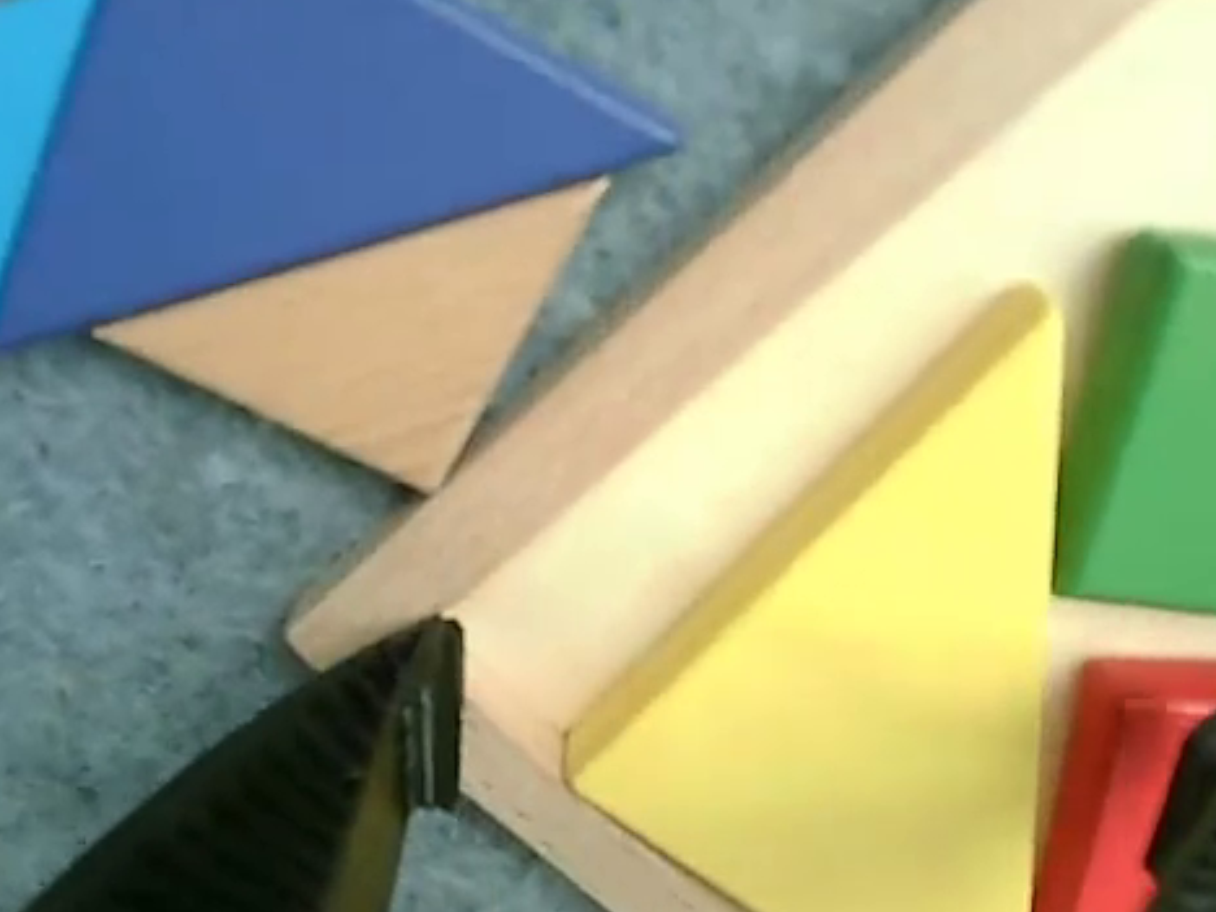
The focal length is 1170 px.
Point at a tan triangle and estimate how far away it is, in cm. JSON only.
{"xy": [385, 328], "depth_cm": 10.5}
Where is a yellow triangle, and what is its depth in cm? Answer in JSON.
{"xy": [840, 741], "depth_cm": 12.0}
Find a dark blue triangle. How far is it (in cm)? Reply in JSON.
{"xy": [271, 89], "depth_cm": 9.6}
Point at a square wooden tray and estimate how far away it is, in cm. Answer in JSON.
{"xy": [765, 300], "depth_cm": 10.3}
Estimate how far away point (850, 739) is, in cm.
12.0
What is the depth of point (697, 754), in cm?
12.1
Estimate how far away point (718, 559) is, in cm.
12.1
